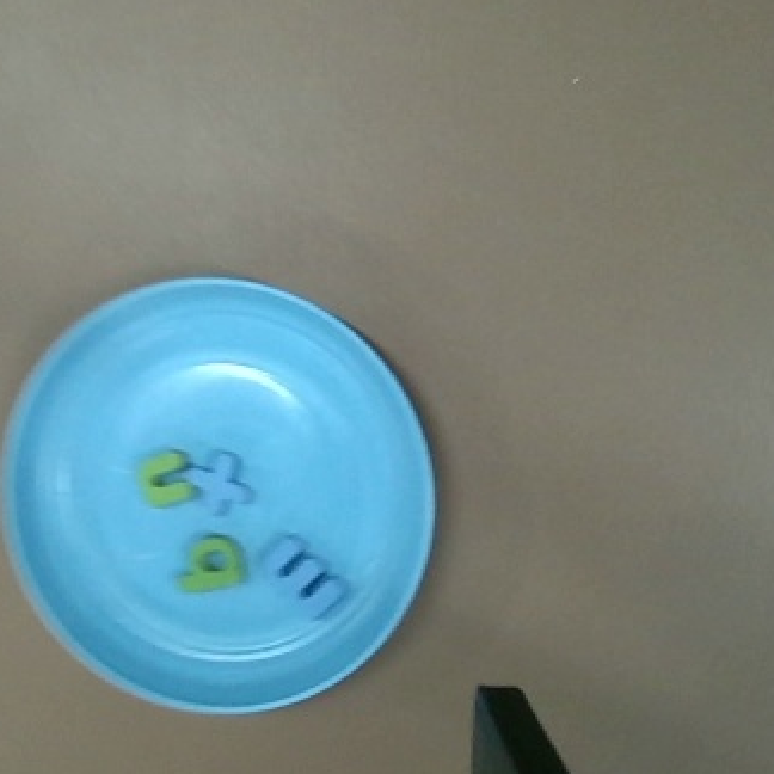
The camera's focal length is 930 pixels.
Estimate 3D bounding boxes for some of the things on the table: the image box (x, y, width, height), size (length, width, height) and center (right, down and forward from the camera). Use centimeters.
blue plate: [0, 277, 435, 435]; [19.5, 19.5, 1.9]; [-8.0, 5.1, 42.6] cm

